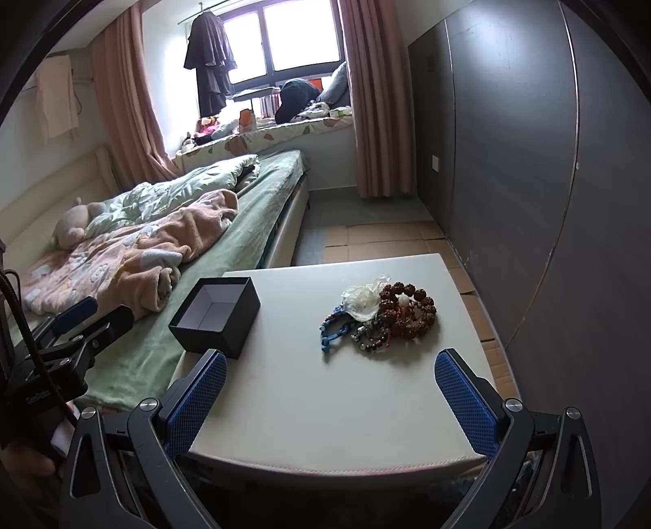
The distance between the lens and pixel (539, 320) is 50.9 cm.
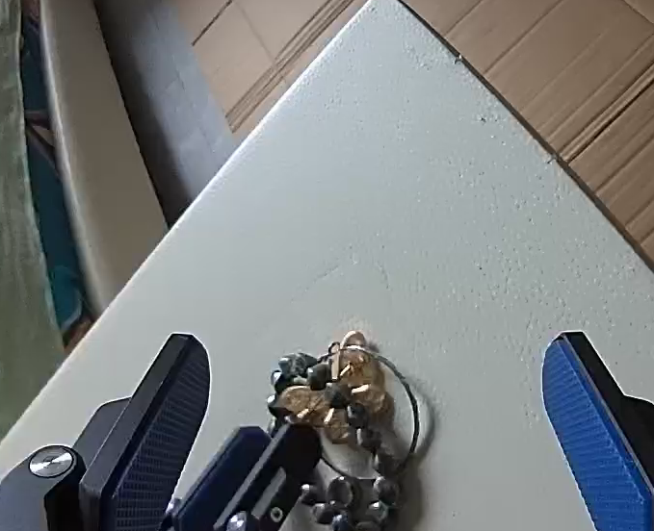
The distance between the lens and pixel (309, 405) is 21.0 cm.
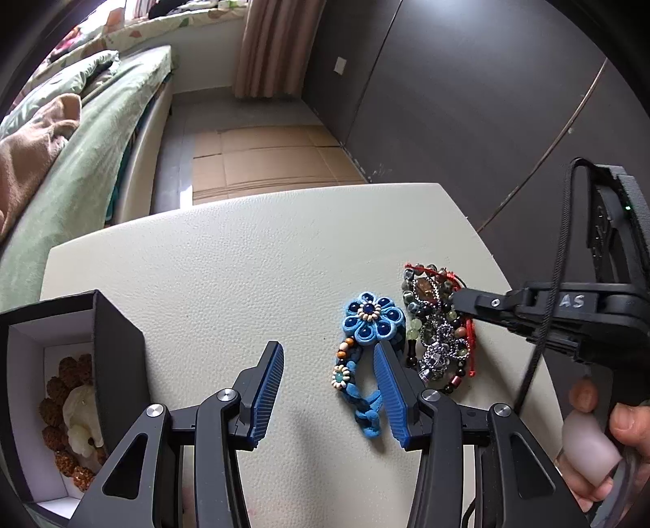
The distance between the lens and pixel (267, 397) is 8.6 cm.
